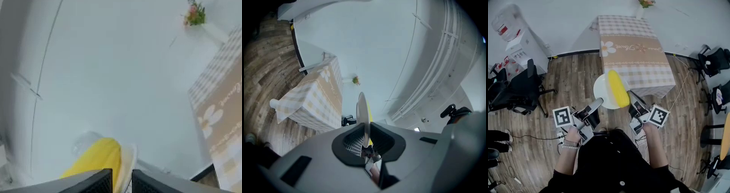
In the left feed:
If I drew a straight line from pixel x=142, y=19 to pixel x=167, y=22, how long would it be? In cm, please. Number only. Answer: 18.3
Along the viewing direction, how far away is pixel x=131, y=5? In cm, please. Number only. Answer: 93.4
I'm wondering how far pixel x=116, y=119 is from pixel x=78, y=154. In cm, please. Number only. Answer: 56.9
By what amount is pixel x=78, y=154 deeper than pixel x=142, y=19? In cm, please. Number only. Answer: 39.8
In this image, is pixel x=116, y=119 over 60 centimetres away from the camera? Answer: Yep
am i right that pixel x=167, y=22 is further from camera than pixel x=230, y=175 Answer: Yep
Check: pixel x=75, y=116 nearer than 80 centimetres to camera? Answer: Nope
Work out how far pixel x=131, y=5 is from pixel x=75, y=116. In cm, please. Number only. Answer: 126.1
